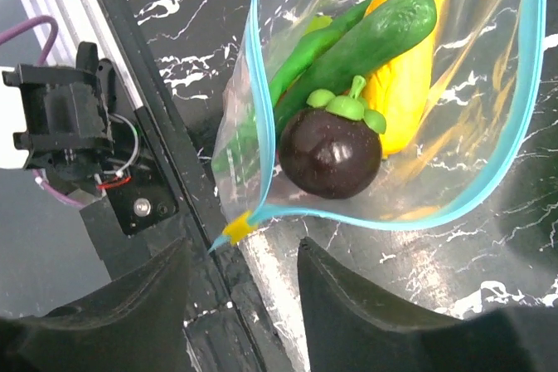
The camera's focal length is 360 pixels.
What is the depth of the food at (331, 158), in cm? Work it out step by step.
Real size ≈ 6.6 cm
Edge pixels: (314, 90), (342, 198)
Size in pixels = √((342 − 314)² + (198 − 90)²) = 112 px
Distance from the camera = focal length × real size / size in pixels = 360 × 6.6 / 112 = 21.2 cm
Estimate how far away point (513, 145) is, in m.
0.140
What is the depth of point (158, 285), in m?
0.093
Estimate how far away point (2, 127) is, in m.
0.251
